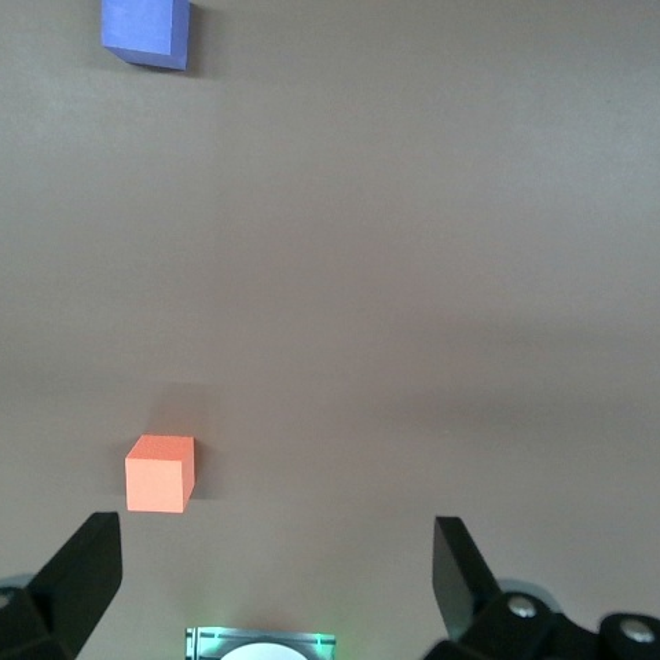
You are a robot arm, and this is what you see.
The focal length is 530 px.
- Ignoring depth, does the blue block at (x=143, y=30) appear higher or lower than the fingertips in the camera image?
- higher
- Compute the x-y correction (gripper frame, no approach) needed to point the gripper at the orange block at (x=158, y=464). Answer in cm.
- left by 15.2 cm; down by 12.4 cm
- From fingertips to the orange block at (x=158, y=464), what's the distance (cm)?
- 43.2 cm
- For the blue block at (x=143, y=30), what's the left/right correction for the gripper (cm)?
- left by 13.4 cm
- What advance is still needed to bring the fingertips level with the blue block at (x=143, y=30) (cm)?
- 32.3 cm
